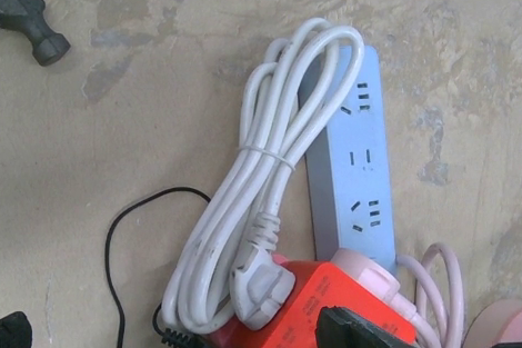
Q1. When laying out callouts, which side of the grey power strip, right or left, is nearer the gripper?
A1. left

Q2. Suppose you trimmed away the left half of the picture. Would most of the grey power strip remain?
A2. yes

